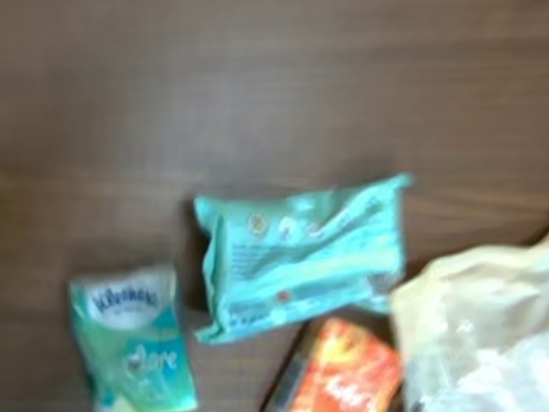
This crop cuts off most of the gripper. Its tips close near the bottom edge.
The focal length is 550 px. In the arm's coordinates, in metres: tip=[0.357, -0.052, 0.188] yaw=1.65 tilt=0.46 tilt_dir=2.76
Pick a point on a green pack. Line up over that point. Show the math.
Green pack: pixel (125, 305)
Going straight down, the gripper lands at: (149, 252)
Error right in the picture ≈ -0.013 m
Error up in the picture ≈ -0.021 m
Picture right, in the arm's axes = (cos(yaw), sin(yaw)) = (cos(1.65), sin(1.65)) = (-0.079, 0.997)
Picture up, in the arm's axes = (-sin(yaw), cos(yaw)) = (-0.997, -0.079)
Move = error right · picture right + error up · picture up = -0.013 · (-0.079, 0.997) + (-0.021) · (-0.997, -0.079) = (0.022, -0.011) m
Goal = tip + move = (0.357, -0.052) + (0.022, -0.011) = (0.379, -0.063) m
Distance to move = √(0.022² + (-0.011)²) = 0.025 m
Already lined up (within 0.02 m)? 0.025 ≥ 0.02, so no
